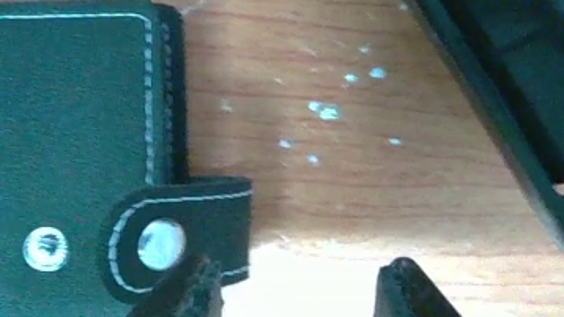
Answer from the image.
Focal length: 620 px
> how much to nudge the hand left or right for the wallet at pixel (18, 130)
Probably 61 millimeters left.
